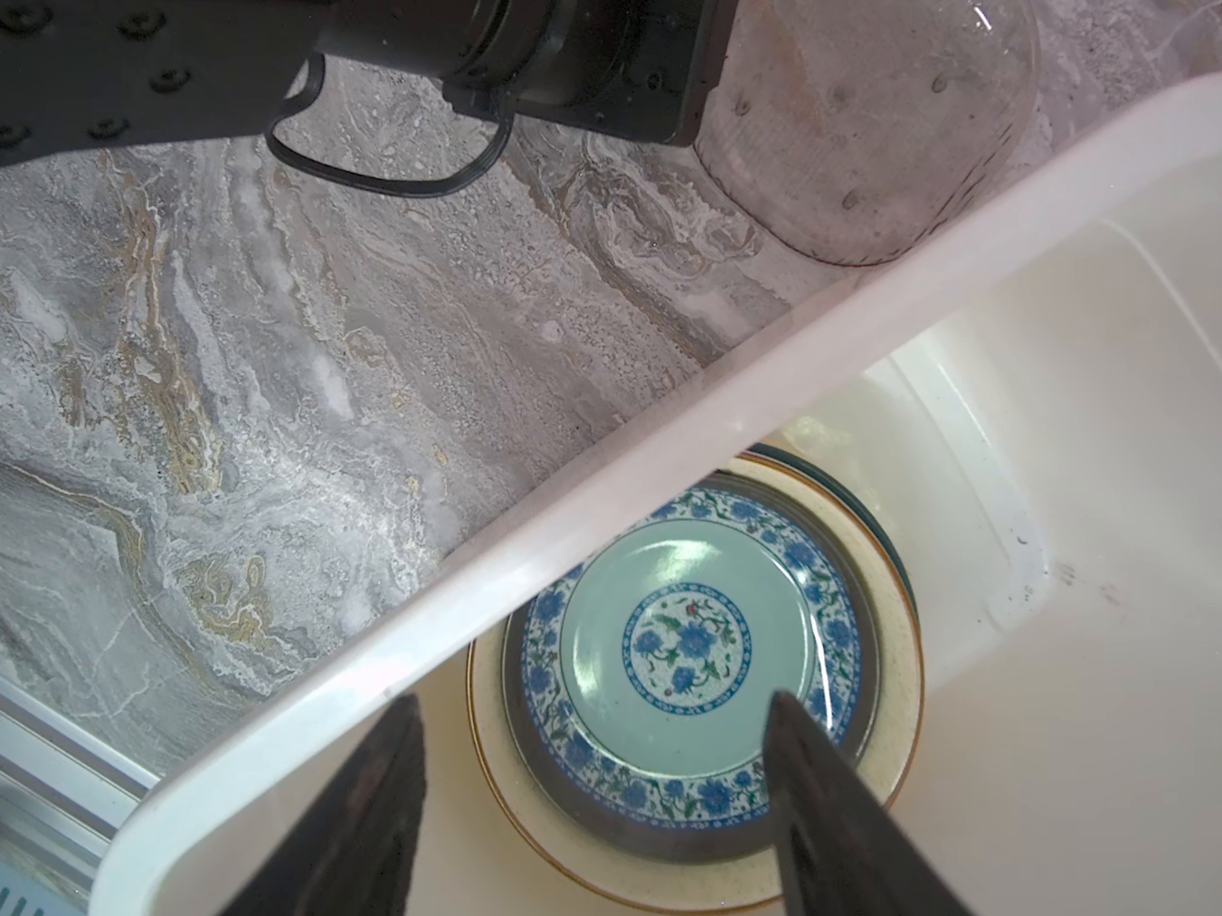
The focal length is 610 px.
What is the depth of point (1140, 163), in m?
0.117
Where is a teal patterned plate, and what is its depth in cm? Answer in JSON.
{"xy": [715, 611], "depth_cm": 25.6}
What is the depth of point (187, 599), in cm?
32.3
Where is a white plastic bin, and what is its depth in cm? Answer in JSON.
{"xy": [1167, 401], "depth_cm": 19.0}
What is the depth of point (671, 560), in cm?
25.4
